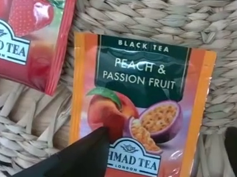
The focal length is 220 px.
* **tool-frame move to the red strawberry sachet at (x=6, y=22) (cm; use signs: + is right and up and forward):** (-7.6, +5.3, +0.9)
